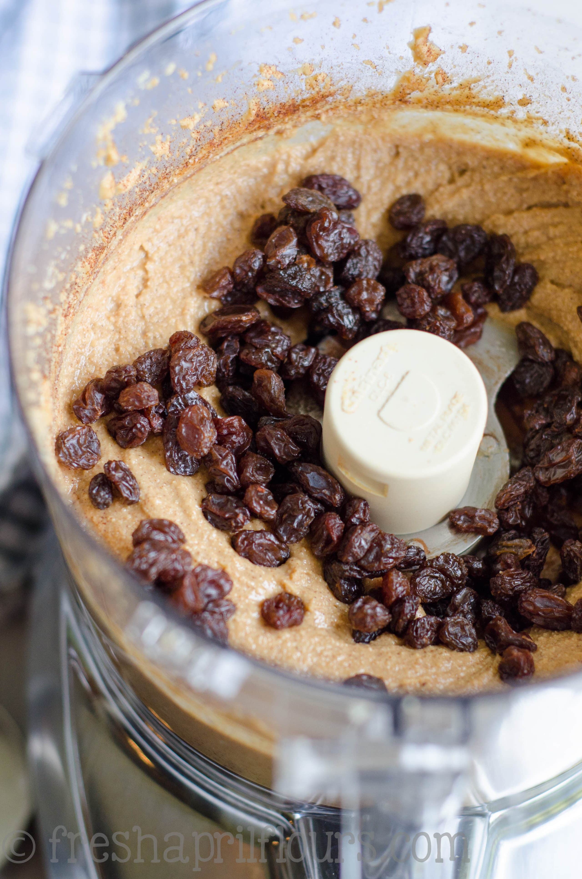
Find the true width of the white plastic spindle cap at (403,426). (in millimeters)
39
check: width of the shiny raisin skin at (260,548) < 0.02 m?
yes
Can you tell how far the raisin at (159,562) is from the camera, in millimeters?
262
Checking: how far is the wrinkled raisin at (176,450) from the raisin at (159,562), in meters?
0.037
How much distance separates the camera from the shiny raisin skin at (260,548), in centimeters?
28.3
